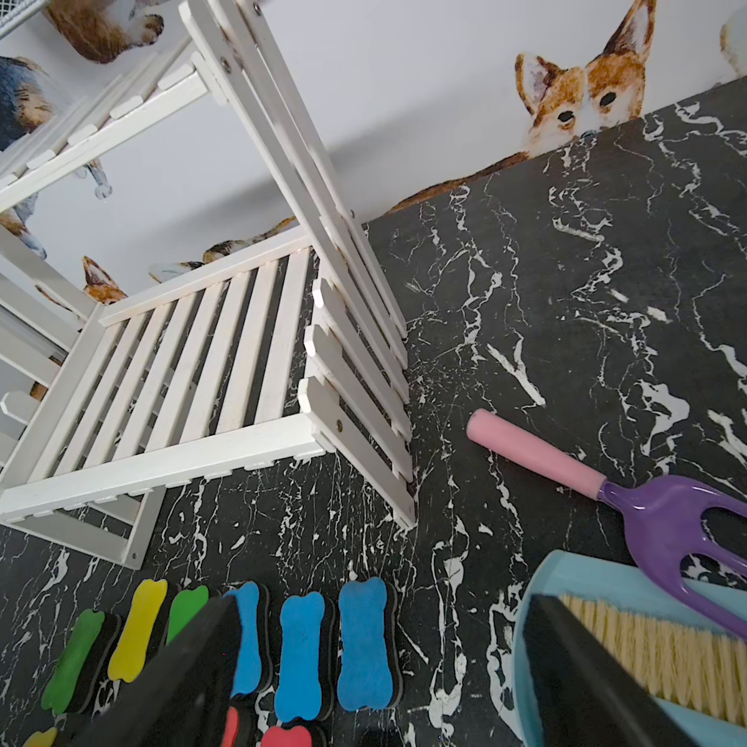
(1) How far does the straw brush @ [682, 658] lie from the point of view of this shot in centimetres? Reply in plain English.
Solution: The range from the camera to the straw brush @ [682, 658] is 22.3 cm.
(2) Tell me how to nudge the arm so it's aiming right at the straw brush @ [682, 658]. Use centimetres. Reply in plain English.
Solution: In the plane at right angles to the fingers, the tool must move to align with the straw brush @ [682, 658] by 15.4 cm right and 13.6 cm down.
